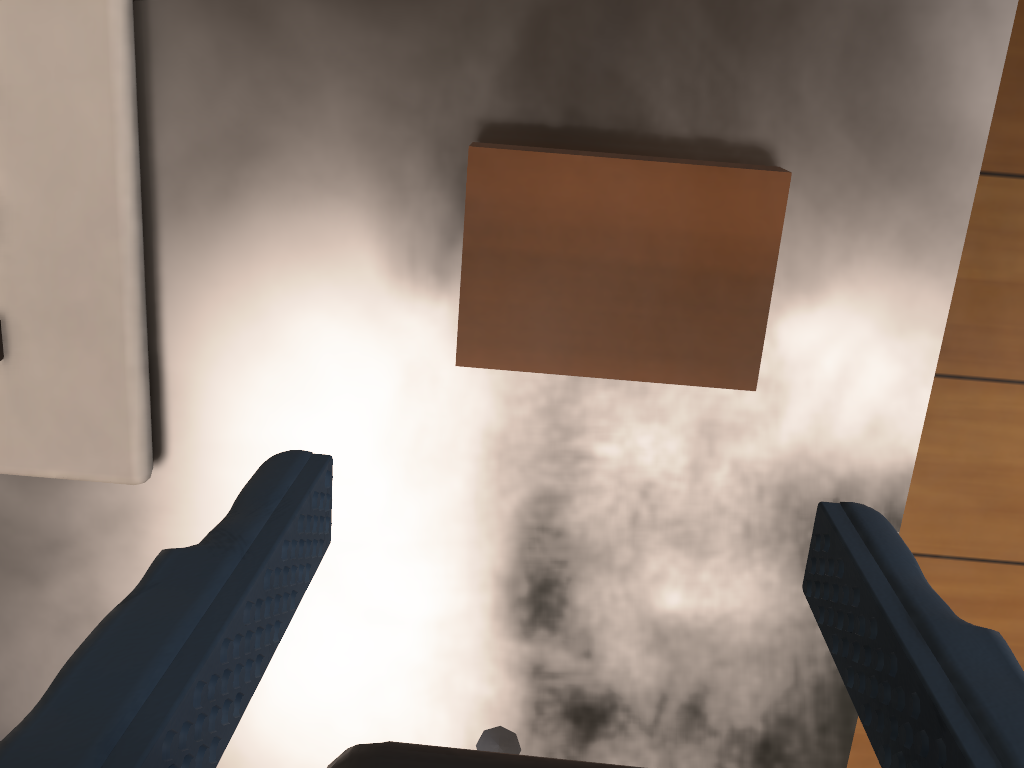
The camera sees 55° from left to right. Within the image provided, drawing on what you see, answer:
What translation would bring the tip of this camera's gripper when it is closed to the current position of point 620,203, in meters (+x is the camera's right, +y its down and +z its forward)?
(0.014, -0.063, 0.048)

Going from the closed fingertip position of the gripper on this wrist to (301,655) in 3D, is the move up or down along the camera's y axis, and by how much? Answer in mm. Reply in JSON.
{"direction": "down", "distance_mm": 51}

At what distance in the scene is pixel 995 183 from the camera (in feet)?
3.623

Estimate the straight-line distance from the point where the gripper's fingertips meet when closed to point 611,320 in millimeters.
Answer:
69

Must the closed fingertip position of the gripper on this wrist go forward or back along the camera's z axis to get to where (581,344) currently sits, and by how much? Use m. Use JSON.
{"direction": "forward", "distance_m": 0.058}

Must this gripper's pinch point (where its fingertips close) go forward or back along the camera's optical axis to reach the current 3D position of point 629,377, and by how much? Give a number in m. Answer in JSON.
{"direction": "forward", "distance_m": 0.060}

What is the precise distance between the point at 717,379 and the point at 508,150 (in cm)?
7.1

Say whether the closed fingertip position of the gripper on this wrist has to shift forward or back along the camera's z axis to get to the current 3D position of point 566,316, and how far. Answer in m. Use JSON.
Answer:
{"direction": "forward", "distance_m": 0.056}

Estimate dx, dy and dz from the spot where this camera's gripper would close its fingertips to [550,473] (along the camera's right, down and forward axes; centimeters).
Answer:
(0.0, -0.1, 8.2)

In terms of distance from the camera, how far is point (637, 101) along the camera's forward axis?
21.9 centimetres

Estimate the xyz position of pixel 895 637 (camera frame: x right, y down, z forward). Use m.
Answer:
(0.049, 0.032, 0.124)

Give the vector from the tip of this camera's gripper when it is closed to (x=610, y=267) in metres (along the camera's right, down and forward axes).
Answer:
(0.012, -0.050, 0.052)

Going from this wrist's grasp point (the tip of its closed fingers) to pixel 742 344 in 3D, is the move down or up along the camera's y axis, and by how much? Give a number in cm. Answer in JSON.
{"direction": "up", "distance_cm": 3.2}

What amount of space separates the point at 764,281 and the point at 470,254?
6.6 centimetres

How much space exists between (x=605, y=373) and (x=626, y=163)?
0.157ft

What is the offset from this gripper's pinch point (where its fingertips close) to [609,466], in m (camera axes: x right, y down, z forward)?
(0.015, -0.003, 0.081)

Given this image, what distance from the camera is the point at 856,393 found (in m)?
0.239

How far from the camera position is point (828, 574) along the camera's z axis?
151mm

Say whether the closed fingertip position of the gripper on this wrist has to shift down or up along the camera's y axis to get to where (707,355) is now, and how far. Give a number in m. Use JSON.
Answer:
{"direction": "up", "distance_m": 0.030}

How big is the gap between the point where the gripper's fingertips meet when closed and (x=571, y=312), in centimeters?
6.9
